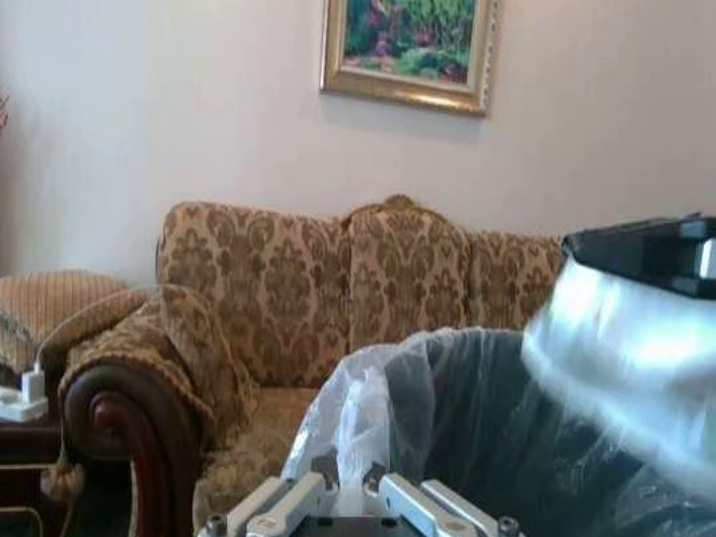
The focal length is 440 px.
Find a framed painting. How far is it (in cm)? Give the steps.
Location: (406, 51)
Opposite edges: (323, 47), (491, 57)
Size in the image = sqrt((491 - 323)**2 + (57 - 47)**2) = 168 px
Actual size ~ 79.9 cm
Distance from the camera = focal length * actual size / size in the image = 440 * 79.9 / 168 = 209.3 cm
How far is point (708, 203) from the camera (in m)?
2.35
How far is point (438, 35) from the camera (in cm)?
200.1
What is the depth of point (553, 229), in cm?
223.1
